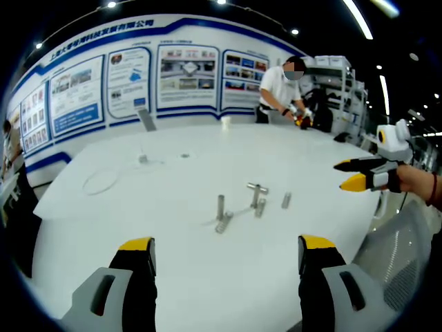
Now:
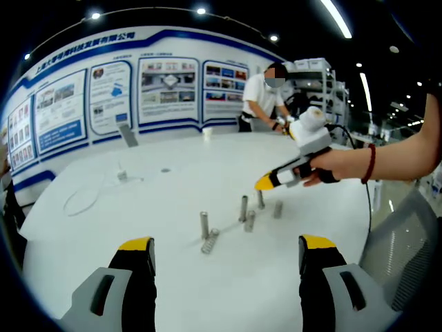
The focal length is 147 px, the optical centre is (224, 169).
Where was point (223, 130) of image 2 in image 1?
[241, 119]
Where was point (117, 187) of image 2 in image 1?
[137, 169]
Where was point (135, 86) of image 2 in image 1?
[154, 72]
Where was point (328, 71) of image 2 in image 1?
[348, 70]
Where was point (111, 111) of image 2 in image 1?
[129, 96]
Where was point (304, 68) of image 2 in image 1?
[325, 64]
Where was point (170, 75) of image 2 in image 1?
[190, 63]
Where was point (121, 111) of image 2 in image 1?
[139, 96]
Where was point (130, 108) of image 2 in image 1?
[149, 93]
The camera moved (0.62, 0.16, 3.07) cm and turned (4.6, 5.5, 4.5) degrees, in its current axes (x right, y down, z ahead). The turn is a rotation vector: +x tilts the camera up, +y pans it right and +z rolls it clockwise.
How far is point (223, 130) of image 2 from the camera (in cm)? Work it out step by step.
In image 1: (241, 119)
Lens distortion: small
Corrected for the turn = (241, 119) rotated by (-4.6, -5.5, -4.5) degrees = (223, 131)
Disparity in y = 131 − 130 = 1 px, too small to triangulate
Depth ≈ 260.7 cm
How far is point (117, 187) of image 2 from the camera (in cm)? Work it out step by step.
In image 1: (137, 169)
Lens distortion: too large to triangulate
Depth ≈ 39.0 cm
